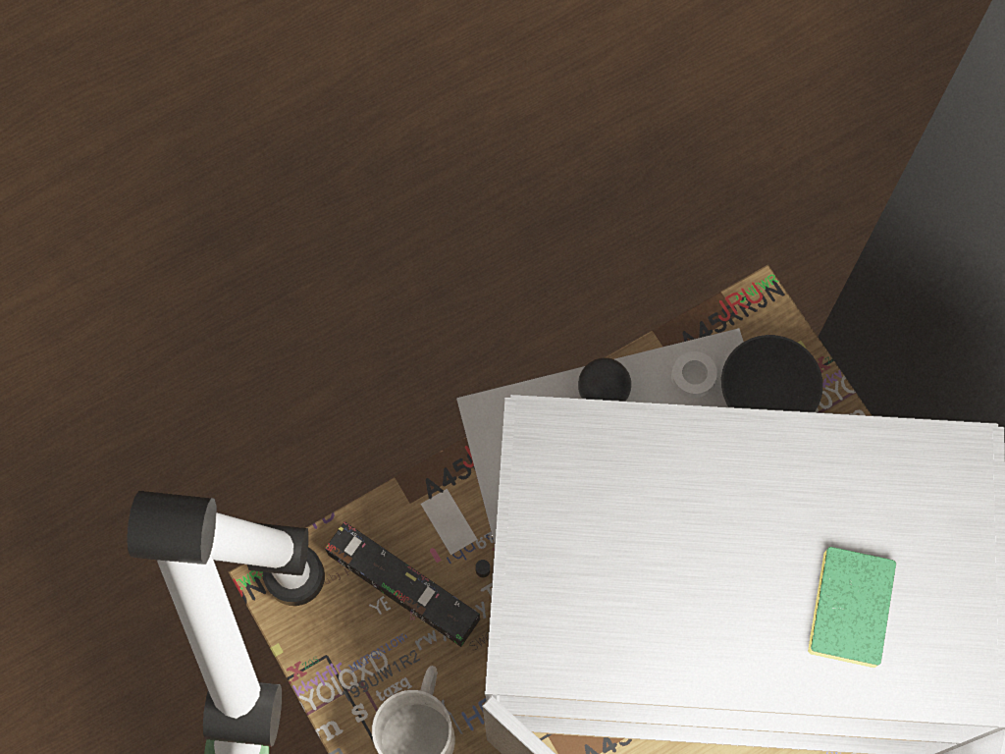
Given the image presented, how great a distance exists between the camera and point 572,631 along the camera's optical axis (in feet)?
5.70

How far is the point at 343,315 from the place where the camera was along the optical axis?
9.977ft

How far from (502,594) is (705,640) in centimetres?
21.1

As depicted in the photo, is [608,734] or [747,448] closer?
[747,448]

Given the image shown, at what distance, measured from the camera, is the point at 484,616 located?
81.85 inches

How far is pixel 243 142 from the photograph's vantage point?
123.80 inches

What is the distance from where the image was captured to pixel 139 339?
9.939 feet

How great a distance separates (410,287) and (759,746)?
50.48 inches

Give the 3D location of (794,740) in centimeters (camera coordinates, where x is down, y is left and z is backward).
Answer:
(42.8, -34.4, -201.9)

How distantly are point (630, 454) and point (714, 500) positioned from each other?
0.326 feet

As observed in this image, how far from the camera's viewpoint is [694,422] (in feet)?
5.91

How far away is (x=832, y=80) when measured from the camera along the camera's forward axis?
317.7 centimetres

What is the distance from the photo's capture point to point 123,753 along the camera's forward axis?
2810 millimetres

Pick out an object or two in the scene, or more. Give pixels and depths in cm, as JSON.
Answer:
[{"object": "bowl", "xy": [771, 376], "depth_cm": 216.4}, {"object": "mug", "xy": [414, 722], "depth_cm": 203.7}]

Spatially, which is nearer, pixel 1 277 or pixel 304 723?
pixel 304 723

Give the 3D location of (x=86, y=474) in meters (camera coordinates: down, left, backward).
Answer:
(0.168, 0.716, -2.955)

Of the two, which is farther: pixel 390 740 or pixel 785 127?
pixel 785 127

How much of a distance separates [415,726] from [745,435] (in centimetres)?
55.6
